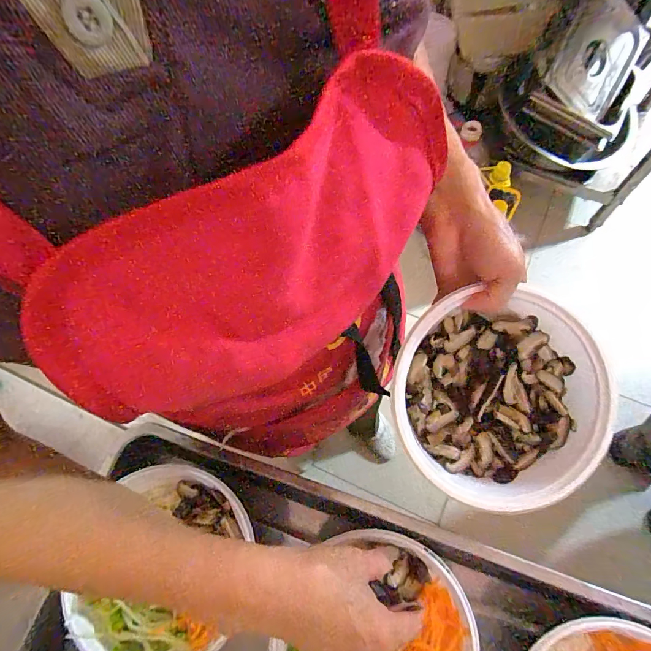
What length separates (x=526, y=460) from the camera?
30.3 centimetres

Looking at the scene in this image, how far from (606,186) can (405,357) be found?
4.886ft

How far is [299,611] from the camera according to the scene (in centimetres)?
21.0

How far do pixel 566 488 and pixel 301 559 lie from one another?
0.21 meters

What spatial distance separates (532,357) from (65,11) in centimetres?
33.8

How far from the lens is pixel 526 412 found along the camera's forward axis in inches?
12.03

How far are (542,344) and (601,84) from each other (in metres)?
1.35

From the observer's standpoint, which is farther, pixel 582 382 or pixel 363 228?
pixel 582 382

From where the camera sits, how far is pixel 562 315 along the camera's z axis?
0.934 ft

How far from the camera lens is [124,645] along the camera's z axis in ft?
0.98

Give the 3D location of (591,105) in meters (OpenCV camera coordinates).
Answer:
(0.851, -0.694, 1.169)

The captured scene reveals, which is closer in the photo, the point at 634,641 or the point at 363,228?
the point at 363,228

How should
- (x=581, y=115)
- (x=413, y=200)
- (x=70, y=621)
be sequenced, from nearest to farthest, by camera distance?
(x=413, y=200) → (x=70, y=621) → (x=581, y=115)

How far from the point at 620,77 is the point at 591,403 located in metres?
1.43

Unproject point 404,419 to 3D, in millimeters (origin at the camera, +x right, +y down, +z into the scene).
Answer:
(64, 76, 286)

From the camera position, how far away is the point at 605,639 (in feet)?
0.87

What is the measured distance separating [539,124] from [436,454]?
4.045ft

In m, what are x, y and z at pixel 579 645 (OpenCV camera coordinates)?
(0.210, 0.263, 0.270)

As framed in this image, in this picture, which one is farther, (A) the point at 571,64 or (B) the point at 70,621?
(A) the point at 571,64

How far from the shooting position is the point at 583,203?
1.41 m

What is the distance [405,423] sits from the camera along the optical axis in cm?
28.5

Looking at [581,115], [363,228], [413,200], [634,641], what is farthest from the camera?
[581,115]

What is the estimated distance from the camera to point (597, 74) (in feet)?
3.84
